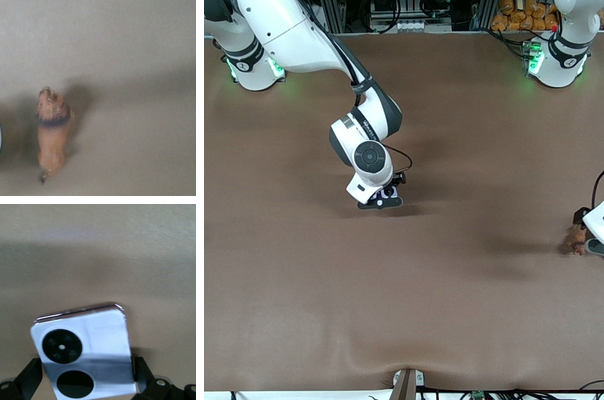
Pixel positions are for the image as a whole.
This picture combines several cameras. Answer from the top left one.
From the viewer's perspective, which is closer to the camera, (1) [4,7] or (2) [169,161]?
(1) [4,7]

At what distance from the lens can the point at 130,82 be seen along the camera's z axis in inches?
13.96

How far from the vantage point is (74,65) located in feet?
1.156

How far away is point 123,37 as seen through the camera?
344 millimetres

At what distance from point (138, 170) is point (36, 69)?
16.4 centimetres

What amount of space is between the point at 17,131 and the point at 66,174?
0.078 metres

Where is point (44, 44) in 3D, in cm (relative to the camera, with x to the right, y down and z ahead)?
(-5.9, -5.9, 34.8)

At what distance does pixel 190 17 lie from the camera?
33.8 cm

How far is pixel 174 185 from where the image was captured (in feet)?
1.247

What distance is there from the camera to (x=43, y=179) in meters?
0.383

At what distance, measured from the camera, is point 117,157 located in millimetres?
375

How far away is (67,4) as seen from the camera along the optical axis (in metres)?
0.337

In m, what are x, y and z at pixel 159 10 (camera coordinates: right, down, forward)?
(0.060, -0.088, 0.337)

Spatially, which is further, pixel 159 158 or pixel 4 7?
pixel 159 158

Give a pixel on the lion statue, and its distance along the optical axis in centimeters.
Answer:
(52, 131), 30.4 centimeters

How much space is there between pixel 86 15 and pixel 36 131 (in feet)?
0.474

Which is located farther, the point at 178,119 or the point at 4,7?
the point at 178,119
